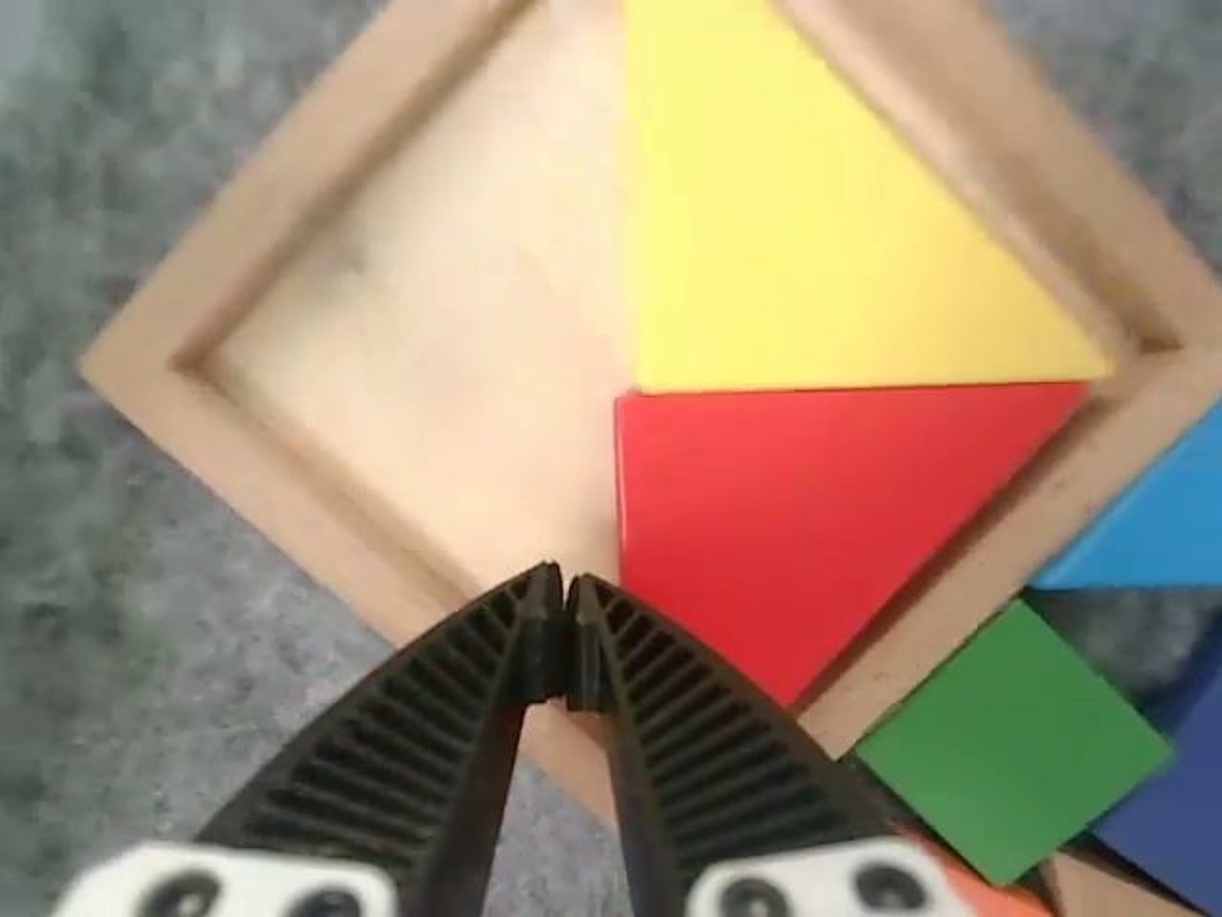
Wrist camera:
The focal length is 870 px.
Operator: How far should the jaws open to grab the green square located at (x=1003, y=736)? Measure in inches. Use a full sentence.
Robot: For the green square located at (x=1003, y=736), the width is 1.4 in.
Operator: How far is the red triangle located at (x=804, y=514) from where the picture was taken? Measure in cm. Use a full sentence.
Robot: The red triangle located at (x=804, y=514) appears at a camera distance of 13.1 cm.
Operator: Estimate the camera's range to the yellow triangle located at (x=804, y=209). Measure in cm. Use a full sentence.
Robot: From where the picture was taken, the yellow triangle located at (x=804, y=209) is about 12.4 cm away.
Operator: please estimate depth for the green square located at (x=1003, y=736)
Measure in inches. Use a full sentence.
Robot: From the lens, the green square located at (x=1003, y=736) is about 5.5 in away.
